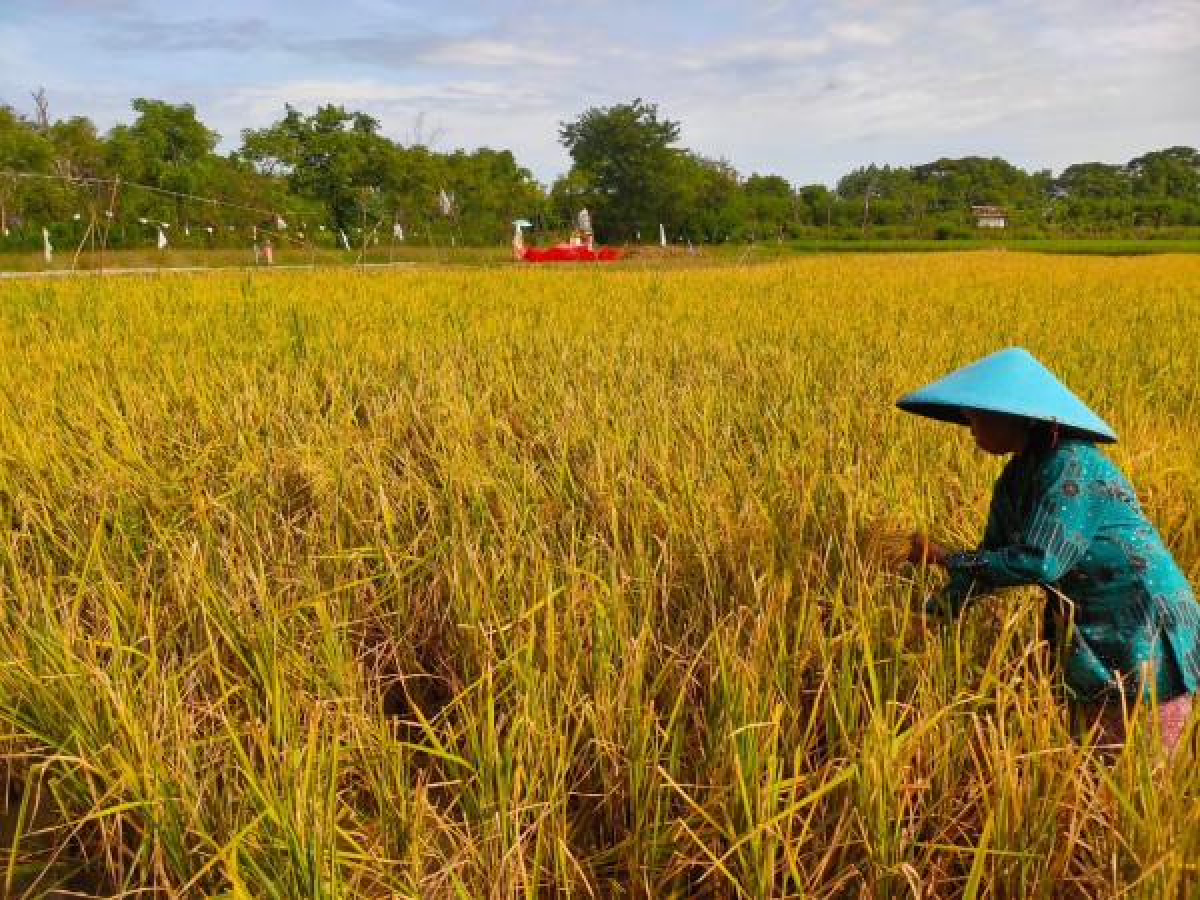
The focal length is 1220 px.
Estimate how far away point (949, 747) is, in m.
2.454
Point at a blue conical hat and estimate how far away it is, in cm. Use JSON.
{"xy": [1007, 395], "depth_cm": 248.1}
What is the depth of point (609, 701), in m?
2.488
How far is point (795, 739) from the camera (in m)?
2.489
